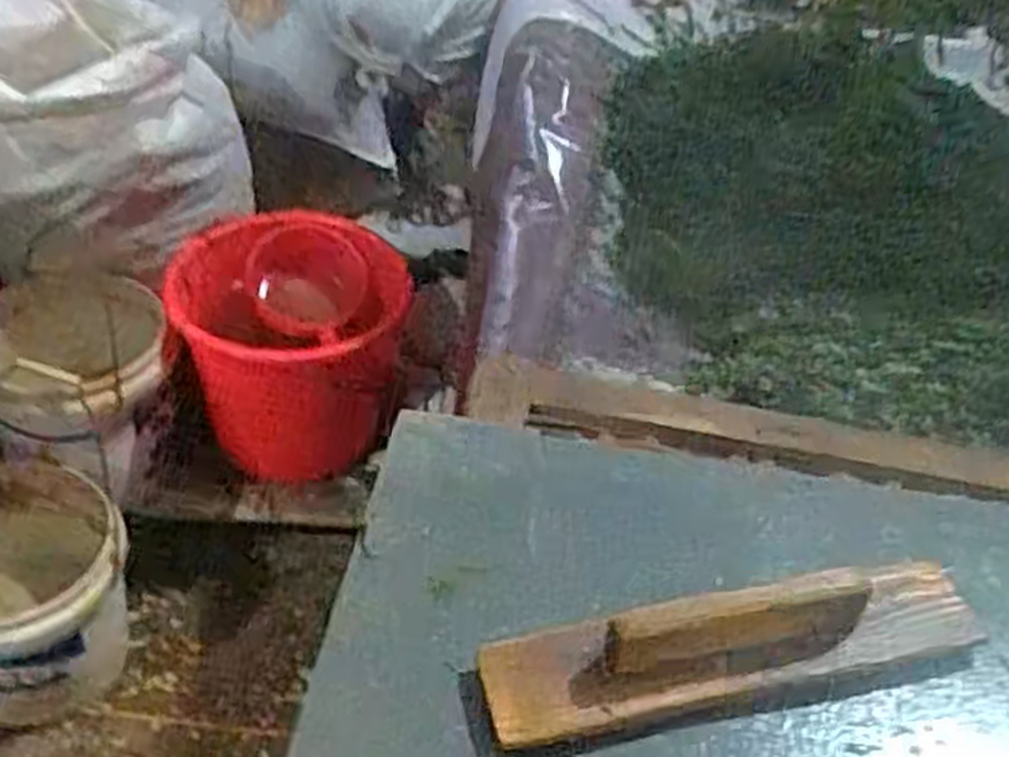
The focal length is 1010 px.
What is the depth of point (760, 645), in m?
0.42
